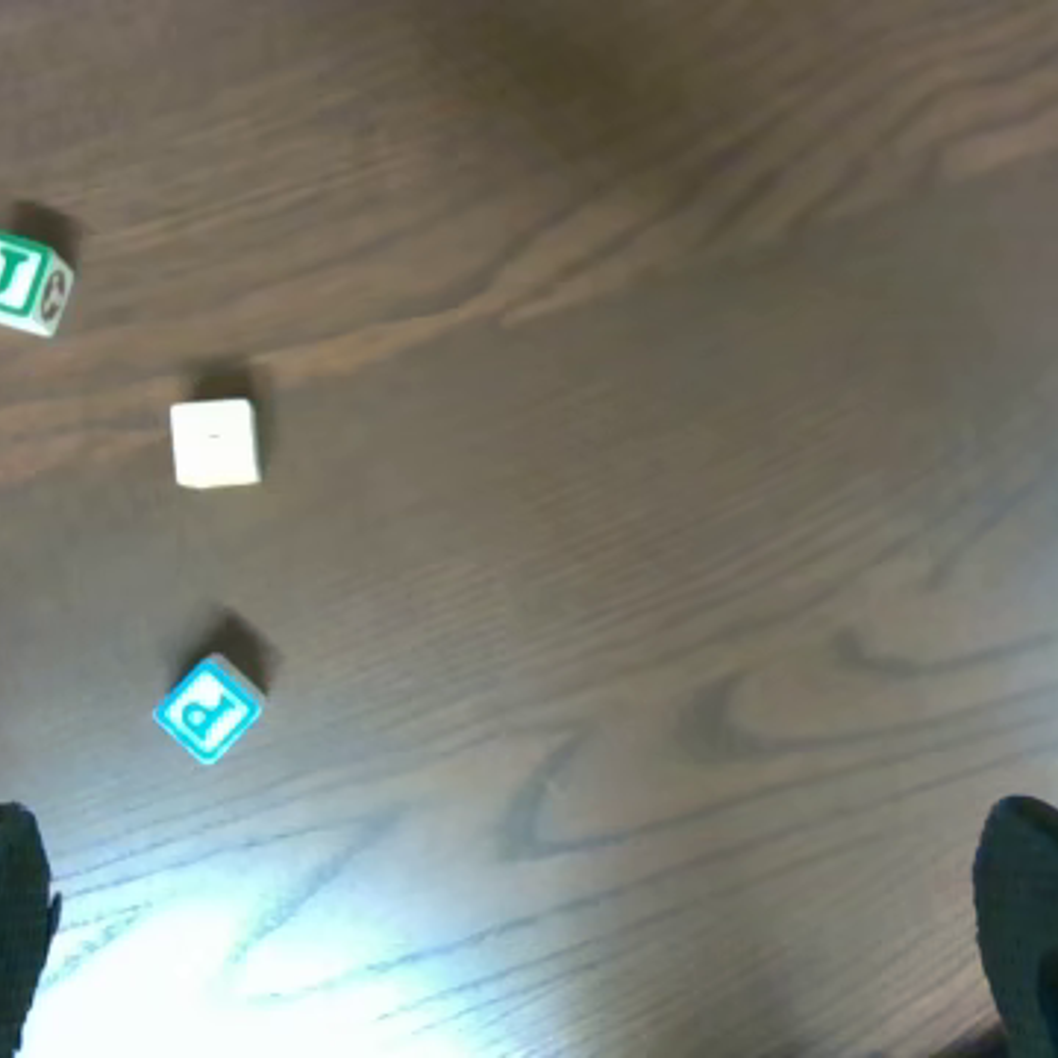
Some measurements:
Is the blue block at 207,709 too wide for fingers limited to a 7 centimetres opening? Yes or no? No
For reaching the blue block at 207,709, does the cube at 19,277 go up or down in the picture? Down
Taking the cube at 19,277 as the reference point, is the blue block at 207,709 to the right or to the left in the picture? Right
